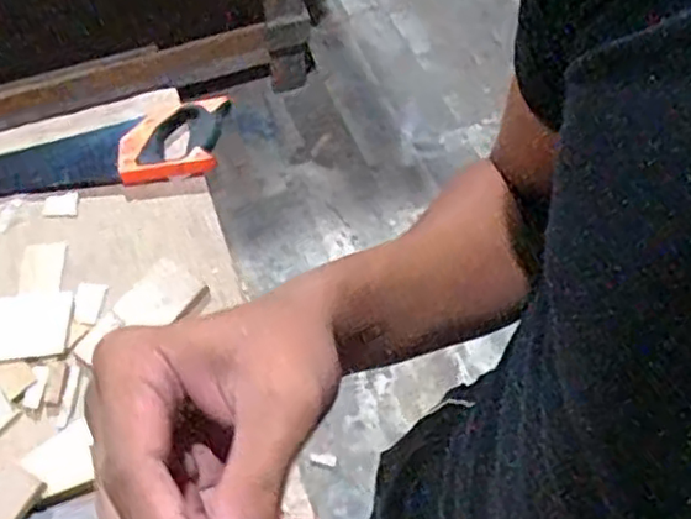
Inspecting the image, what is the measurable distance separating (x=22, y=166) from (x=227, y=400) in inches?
32.16

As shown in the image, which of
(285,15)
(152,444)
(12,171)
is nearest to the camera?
(152,444)

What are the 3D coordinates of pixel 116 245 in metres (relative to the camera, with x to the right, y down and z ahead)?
(-0.269, -0.017, 0.884)

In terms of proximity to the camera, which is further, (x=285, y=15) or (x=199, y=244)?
(x=285, y=15)

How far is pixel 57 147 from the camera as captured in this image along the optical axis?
0.972m

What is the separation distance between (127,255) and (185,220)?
7.8cm

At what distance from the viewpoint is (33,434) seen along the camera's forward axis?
0.760 meters

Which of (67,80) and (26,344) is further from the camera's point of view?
(67,80)

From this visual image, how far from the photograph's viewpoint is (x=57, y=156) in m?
0.967

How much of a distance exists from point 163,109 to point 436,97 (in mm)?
1405

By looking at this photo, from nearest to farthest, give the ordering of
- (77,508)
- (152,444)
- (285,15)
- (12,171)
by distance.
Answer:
(152,444) < (77,508) < (12,171) < (285,15)

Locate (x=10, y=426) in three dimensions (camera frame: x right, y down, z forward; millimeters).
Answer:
(-344, 172, 765)

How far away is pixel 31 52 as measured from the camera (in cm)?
167.5

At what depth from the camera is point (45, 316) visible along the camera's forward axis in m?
0.829

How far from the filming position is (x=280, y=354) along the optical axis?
10.42 inches

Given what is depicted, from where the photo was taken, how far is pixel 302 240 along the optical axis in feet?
5.729

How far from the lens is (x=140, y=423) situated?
0.235 meters

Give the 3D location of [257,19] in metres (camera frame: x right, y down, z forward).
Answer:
(-0.226, -0.611, 1.947)

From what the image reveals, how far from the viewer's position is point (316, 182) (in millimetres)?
1925

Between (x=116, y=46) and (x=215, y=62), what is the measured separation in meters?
0.281

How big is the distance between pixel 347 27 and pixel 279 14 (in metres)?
0.401

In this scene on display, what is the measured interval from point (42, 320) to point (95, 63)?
3.711 ft

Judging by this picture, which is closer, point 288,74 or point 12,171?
point 12,171
